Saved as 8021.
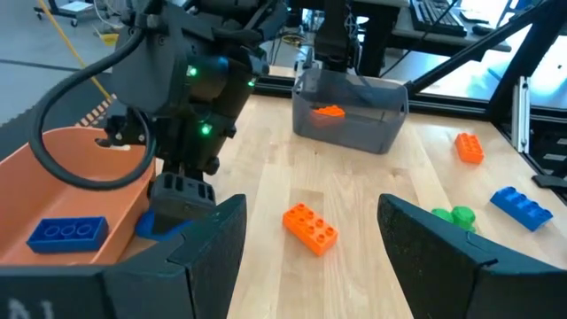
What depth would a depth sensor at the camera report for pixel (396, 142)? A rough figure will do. roughly 53 cm
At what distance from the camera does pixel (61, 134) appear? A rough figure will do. roughly 35 cm
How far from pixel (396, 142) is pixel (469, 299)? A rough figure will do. roughly 50 cm
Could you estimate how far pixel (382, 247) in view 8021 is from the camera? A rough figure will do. roughly 35 cm
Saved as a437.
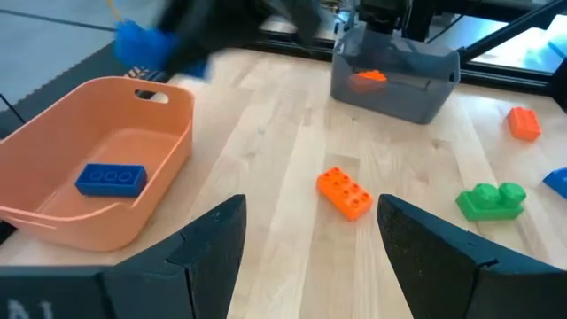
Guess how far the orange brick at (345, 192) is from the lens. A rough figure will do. roughly 33 cm
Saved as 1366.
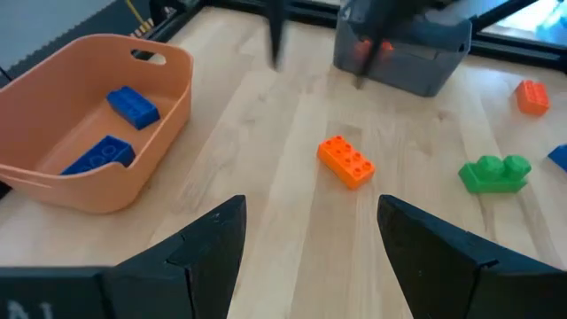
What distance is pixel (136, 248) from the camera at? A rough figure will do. roughly 26 cm
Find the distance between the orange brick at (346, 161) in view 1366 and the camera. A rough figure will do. roughly 32 cm
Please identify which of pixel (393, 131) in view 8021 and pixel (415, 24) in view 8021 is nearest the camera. pixel (393, 131) in view 8021
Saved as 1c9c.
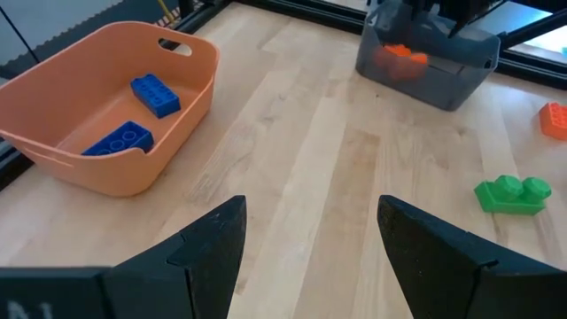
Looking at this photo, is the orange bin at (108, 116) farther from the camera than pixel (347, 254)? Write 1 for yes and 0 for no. 1
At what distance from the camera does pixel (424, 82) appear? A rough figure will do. roughly 43 cm
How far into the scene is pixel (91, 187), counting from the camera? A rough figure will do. roughly 27 cm
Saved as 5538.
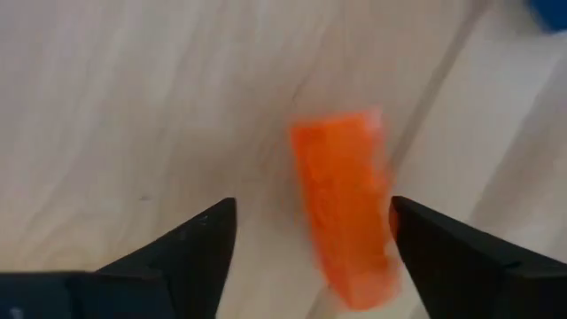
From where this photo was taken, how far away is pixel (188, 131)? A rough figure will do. roughly 12 cm
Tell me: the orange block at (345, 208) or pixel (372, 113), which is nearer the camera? the orange block at (345, 208)
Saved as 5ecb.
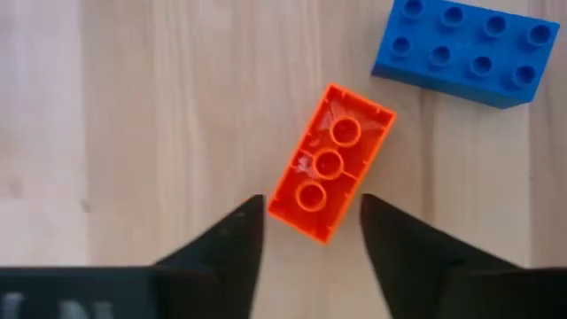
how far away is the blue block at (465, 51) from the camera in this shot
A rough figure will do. roughly 12 cm
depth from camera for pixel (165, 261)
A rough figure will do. roughly 6 cm
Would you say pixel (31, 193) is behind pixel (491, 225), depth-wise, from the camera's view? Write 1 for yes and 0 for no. 1
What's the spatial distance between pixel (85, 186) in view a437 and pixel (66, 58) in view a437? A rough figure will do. roughly 263 cm
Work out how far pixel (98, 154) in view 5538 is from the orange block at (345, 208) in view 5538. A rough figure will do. roughly 10 cm
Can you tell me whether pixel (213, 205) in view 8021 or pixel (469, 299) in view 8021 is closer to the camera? pixel (469, 299) in view 8021
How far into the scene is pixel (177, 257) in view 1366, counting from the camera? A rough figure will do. roughly 6 cm
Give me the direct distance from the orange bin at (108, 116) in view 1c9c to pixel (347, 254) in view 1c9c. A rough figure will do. roughly 32 cm
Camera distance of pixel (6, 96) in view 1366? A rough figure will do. roughly 27 cm
